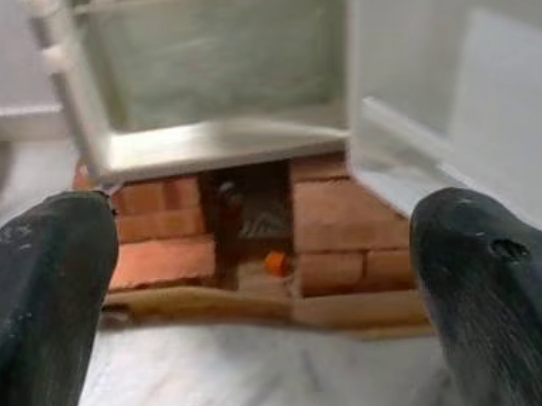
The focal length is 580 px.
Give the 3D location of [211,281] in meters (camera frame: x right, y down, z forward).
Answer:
(-0.095, 0.125, 0.924)

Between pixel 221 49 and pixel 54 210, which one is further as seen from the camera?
pixel 221 49

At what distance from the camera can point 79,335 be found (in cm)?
8.1

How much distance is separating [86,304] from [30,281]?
20mm

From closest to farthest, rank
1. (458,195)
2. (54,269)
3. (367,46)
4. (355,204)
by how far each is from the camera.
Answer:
(54,269), (458,195), (367,46), (355,204)

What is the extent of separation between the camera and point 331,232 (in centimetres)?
83.2

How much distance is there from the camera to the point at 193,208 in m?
0.935

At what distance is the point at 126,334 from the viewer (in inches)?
36.02

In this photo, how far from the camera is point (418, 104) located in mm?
629

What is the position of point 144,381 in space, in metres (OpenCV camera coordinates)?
(-0.188, 0.265, 0.858)

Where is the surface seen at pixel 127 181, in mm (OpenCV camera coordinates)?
(-221, -32, 879)

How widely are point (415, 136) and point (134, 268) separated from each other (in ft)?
1.694

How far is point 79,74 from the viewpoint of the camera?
76.8cm

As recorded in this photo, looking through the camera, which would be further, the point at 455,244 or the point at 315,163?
the point at 315,163

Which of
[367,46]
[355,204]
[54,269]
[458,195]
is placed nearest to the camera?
[54,269]

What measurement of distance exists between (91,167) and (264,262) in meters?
0.332

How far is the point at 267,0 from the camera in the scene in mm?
807

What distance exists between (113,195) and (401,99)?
19.01 inches

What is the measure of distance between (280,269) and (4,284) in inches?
35.86

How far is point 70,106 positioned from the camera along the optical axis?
769 mm

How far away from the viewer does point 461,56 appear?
1.835 ft

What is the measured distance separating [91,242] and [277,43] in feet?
2.628
